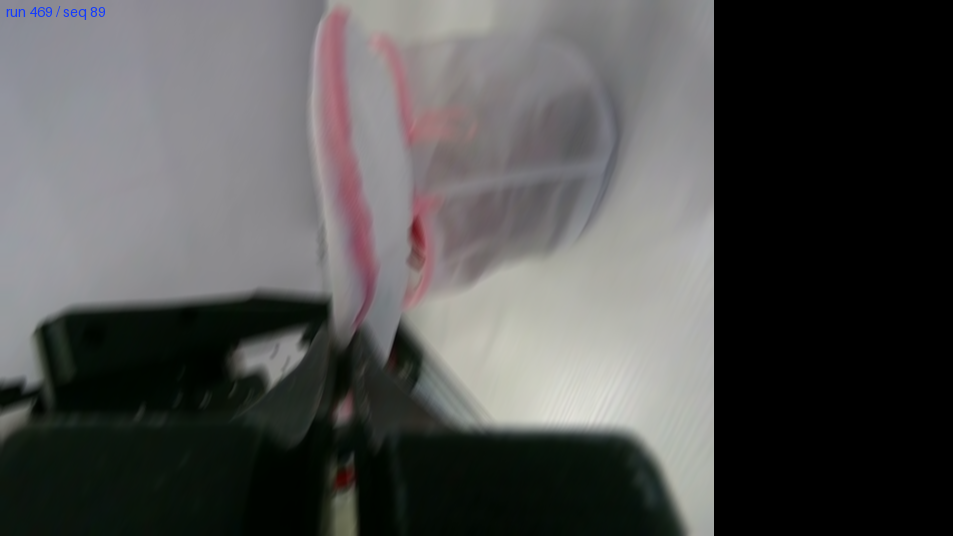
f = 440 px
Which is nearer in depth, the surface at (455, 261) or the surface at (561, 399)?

surface at (455, 261)

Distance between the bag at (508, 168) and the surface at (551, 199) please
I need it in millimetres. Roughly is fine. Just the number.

43

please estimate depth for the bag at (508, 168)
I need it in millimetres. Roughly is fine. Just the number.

264

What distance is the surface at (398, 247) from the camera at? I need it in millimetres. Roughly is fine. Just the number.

157

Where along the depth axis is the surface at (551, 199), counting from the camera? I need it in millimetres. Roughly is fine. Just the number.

283

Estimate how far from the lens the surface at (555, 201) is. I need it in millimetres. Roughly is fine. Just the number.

286

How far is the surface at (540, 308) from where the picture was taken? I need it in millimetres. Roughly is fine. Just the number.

375

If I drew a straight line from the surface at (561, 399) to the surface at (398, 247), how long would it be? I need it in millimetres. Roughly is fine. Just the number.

295

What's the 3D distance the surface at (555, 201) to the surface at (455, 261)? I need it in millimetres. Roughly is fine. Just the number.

79

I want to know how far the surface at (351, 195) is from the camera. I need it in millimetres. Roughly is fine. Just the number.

133

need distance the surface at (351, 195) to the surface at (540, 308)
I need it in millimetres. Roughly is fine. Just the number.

296

